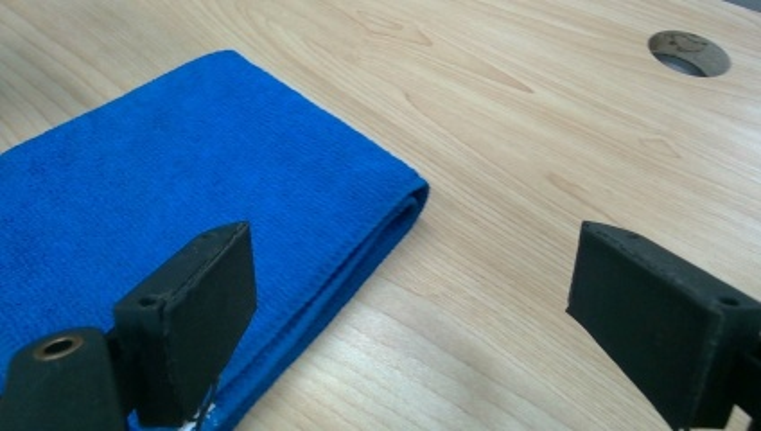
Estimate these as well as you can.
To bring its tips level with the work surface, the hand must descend 5.4 cm.
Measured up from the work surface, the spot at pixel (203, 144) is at 2.2 cm.
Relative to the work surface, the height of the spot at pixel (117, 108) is 2.6 cm.
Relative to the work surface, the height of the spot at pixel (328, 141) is 2.7 cm.
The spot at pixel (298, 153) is 2.5 cm above the work surface.
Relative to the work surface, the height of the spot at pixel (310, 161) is 2.5 cm.
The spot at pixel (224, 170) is 2.0 cm above the work surface.
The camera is 15.2 cm above the work surface.
